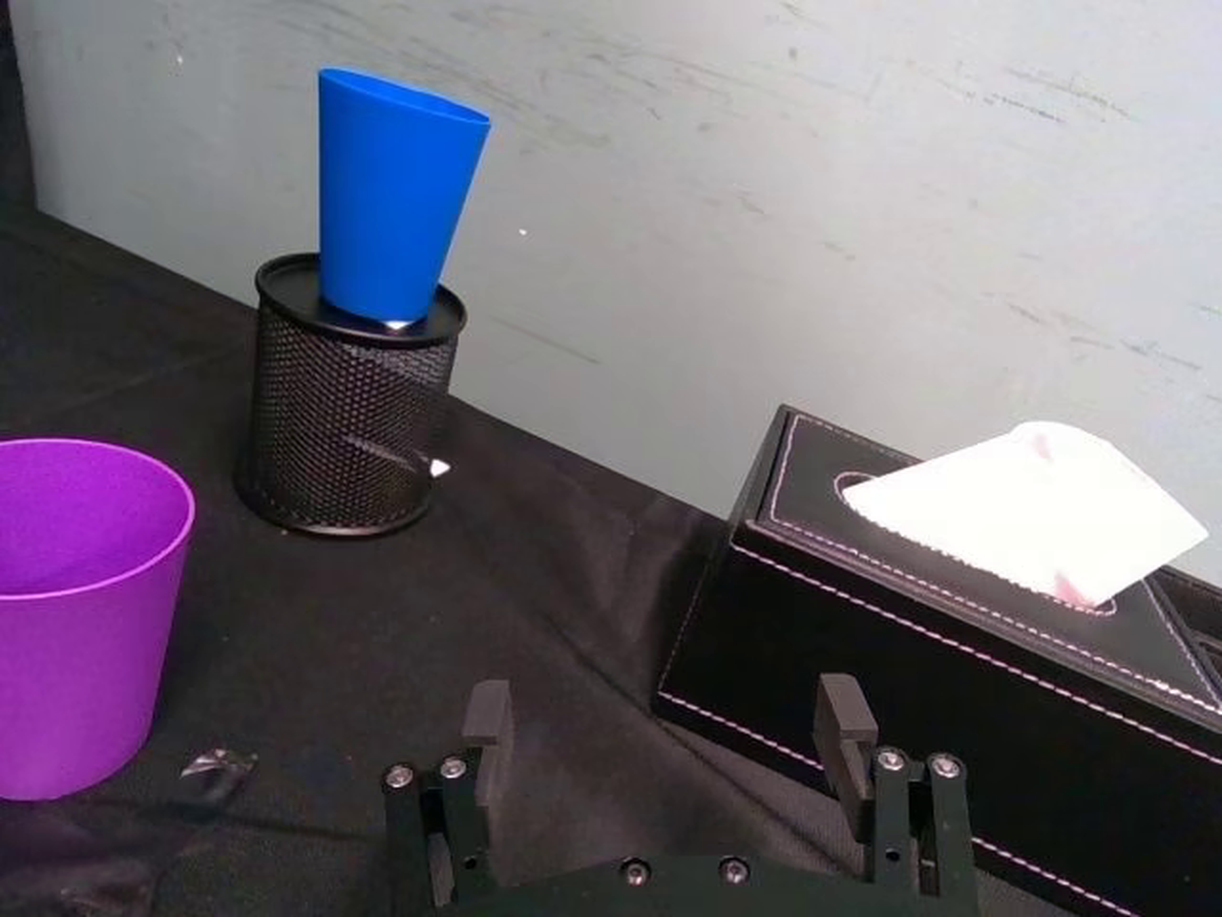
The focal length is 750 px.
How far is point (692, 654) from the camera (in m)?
0.28
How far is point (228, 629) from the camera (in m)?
0.26
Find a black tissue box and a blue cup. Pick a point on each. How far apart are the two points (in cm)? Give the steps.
Black tissue box: at (1079, 715), depth ≈ 24.4 cm
Blue cup: at (401, 148), depth ≈ 25.8 cm
Gap in the image plane ≈ 29.6 cm
Depth gap = 25.8 - 24.4 = 1.4 cm
Distance = √(gap in the image plane² + depth gap²) = √(29.6² + 1.4²) = 29.6 cm
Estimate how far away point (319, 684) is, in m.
0.26
